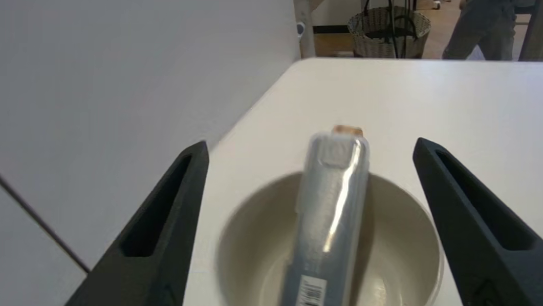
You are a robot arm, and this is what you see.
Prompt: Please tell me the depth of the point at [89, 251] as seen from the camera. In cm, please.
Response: 24.8 cm

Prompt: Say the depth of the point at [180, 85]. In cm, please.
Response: 29.6 cm

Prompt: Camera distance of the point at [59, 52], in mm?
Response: 205 mm

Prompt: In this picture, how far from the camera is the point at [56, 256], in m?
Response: 0.232 m

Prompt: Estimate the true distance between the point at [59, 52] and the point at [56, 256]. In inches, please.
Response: 5.4 in

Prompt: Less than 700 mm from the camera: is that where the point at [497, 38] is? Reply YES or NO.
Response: NO

